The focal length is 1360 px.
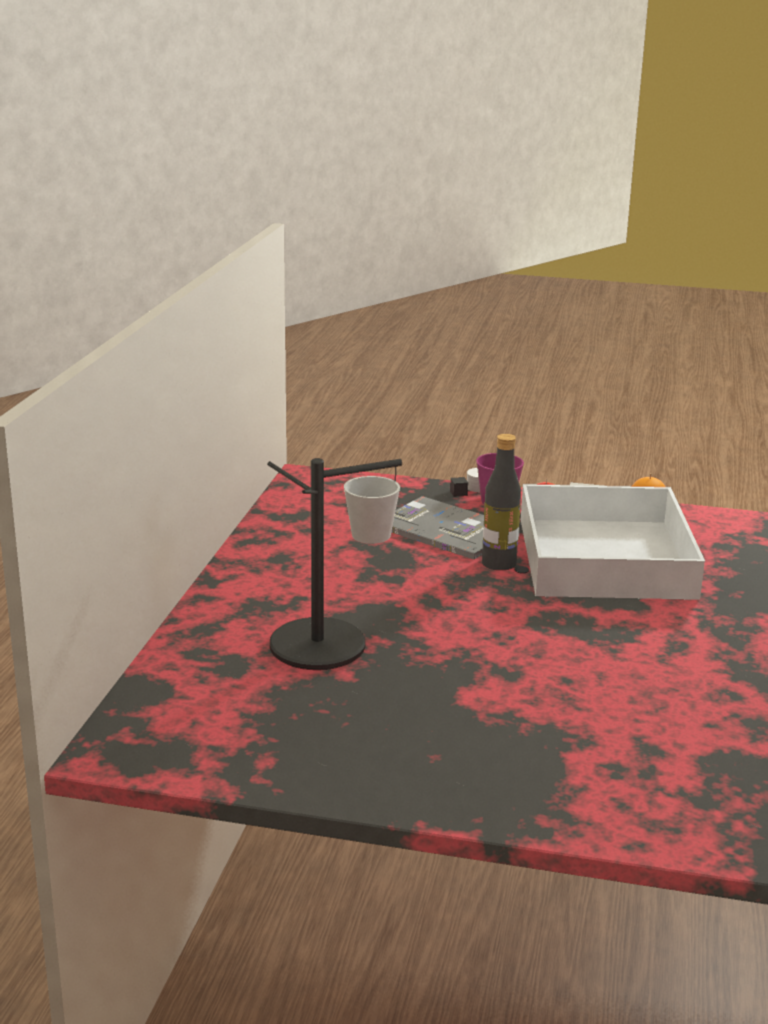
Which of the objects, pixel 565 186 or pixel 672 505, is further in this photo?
pixel 565 186

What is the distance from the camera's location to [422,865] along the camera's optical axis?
262.1 cm

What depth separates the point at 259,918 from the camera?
2475 millimetres

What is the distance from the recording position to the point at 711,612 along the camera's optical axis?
2.182 m

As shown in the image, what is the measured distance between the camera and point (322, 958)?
7.821 ft

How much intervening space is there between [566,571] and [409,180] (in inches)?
171.36

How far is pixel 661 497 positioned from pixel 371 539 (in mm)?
722

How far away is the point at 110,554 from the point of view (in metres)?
1.883

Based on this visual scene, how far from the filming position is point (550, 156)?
6.916 m

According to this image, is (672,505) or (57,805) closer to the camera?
(57,805)

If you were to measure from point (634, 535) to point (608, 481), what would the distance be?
1.994 metres

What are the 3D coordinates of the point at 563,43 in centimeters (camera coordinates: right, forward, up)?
(88.9, 672.3, 231.9)

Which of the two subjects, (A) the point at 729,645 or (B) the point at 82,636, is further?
(A) the point at 729,645

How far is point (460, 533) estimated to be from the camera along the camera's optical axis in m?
2.411

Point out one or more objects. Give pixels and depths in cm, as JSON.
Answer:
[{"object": "cup", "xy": [371, 507], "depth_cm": 195.2}, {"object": "bin", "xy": [609, 534], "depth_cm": 244.1}]

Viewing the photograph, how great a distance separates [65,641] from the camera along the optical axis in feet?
5.787

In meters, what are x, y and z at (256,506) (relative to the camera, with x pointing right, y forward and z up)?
(-0.238, 2.534, 0.010)

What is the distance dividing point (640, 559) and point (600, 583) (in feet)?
0.248
